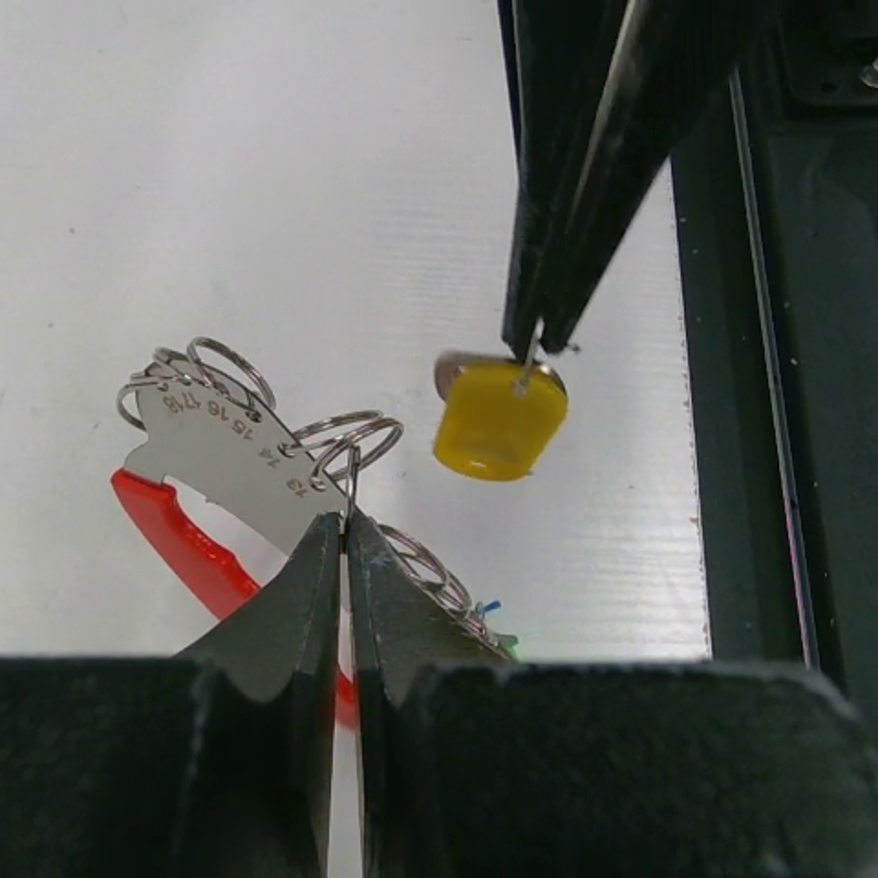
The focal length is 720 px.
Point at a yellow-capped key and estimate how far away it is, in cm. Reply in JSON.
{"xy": [498, 421], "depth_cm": 13.8}
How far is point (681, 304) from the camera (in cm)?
27.7
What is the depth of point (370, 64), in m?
0.338
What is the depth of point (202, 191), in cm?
31.8
